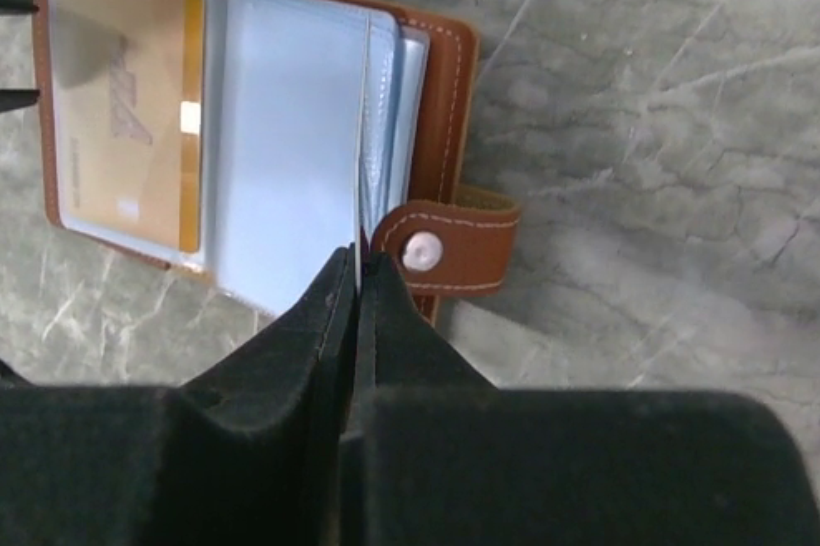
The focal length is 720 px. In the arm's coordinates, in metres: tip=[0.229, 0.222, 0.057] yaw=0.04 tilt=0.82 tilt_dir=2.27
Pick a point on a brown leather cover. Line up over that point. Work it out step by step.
Brown leather cover: at (449, 209)
Where the gripper would land: (458, 214)
Offset right in the picture: about 0.009 m
Offset up in the picture: about 0.008 m
Picture right, in the arm's axes = (cos(yaw), sin(yaw)) = (cos(0.04), sin(0.04)) = (0.999, 0.040)
Picture up, in the arm's axes = (-sin(yaw), cos(yaw)) = (-0.040, 0.999)
Move = offset right * picture right + offset up * picture up = 0.009 * (0.999, 0.040) + 0.008 * (-0.040, 0.999) = (0.009, 0.008) m
Target = tip + move = (0.229, 0.222) + (0.009, 0.008) = (0.238, 0.230) m
Distance to move = sqrt(0.009^2 + 0.008^2) = 0.012 m
Lined up before moving (within 0.02 m)? 0.012 < 0.02, so yes
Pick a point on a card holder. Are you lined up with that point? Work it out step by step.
Card holder: at (410, 95)
Where the gripper would land: (458, 214)
Offset right in the picture: about -0.008 m
Offset up in the picture: about 0.030 m
Picture right, in the arm's axes = (cos(yaw), sin(yaw)) = (cos(0.04), sin(0.04)) = (0.999, 0.040)
Picture up, in the arm's axes = (-sin(yaw), cos(yaw)) = (-0.040, 0.999)
Move = offset right * picture right + offset up * picture up = -0.008 * (0.999, 0.040) + 0.030 * (-0.040, 0.999) = (-0.009, 0.030) m
Target = tip + move = (0.229, 0.222) + (-0.009, 0.030) = (0.220, 0.252) m
Distance to move = sqrt((-0.009)^2 + 0.030^2) = 0.031 m
Lined up (within 0.02 m)? 0.031 >= 0.02, so no
